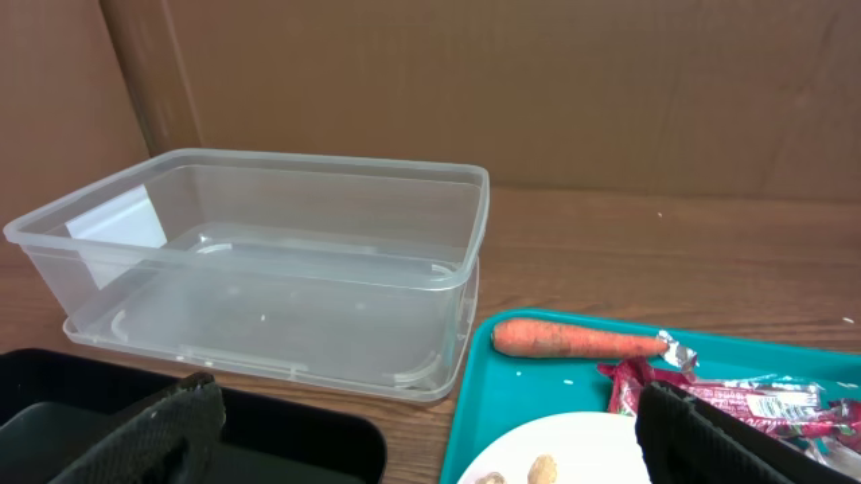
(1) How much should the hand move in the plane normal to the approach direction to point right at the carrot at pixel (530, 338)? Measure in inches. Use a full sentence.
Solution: The alignment correction needed for the carrot at pixel (530, 338) in the end effector's frame is 2.8 in right and 5.0 in down.
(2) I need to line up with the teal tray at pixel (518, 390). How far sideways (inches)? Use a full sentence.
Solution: Measured left/right from the fingertips, the teal tray at pixel (518, 390) sits 2.4 in right.
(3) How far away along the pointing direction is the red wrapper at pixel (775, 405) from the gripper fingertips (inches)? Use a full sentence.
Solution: Depth-wise, along the approach, the red wrapper at pixel (775, 405) lies in front of the fingers by 5.0 in.
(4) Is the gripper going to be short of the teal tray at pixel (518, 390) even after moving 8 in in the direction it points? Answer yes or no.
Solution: No.
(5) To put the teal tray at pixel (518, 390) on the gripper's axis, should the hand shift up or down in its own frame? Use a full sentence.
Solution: In the gripper's frame, pointing straight at the teal tray at pixel (518, 390) requires the gripper to move down.
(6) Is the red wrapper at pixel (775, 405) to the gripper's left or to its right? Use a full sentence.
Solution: Relative to the end effector, the red wrapper at pixel (775, 405) falls on the right.
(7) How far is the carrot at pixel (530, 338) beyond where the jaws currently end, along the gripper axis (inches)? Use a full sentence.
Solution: Counting only the direction the gripper points, the carrot at pixel (530, 338) is ahead of the jaw tips by 7.1 in.
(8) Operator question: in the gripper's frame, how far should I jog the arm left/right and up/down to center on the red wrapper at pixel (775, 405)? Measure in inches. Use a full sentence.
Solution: In the end effector's frame, pointing the fingers straight at the red wrapper at pixel (775, 405) calls for a shift of 8.4 in right and 5.4 in down.
